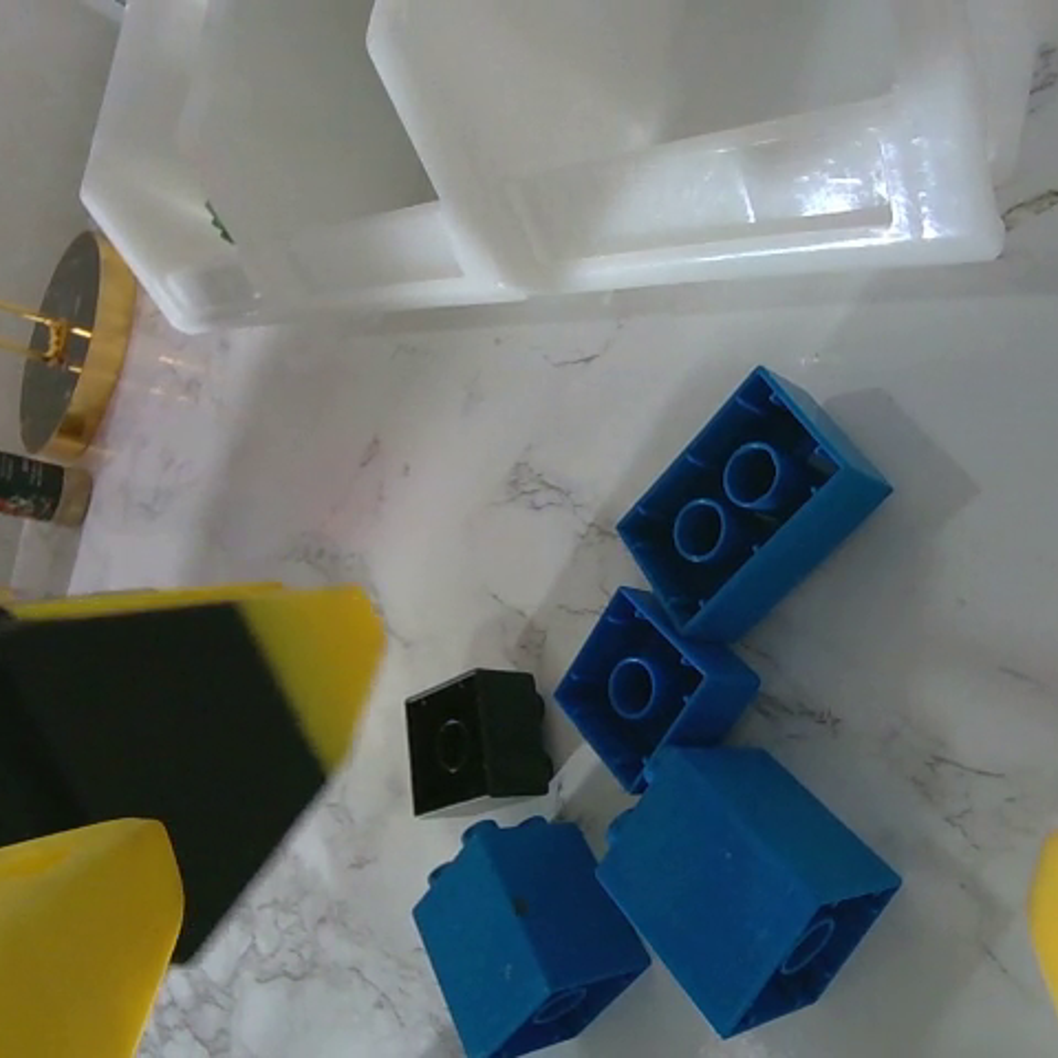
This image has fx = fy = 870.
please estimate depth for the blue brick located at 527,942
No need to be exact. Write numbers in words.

Eighteen centimetres

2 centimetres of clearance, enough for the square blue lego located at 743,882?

Nope

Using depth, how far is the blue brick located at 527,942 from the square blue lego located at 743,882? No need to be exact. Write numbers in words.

Six centimetres

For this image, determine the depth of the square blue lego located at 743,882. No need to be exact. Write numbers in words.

Fifteen centimetres

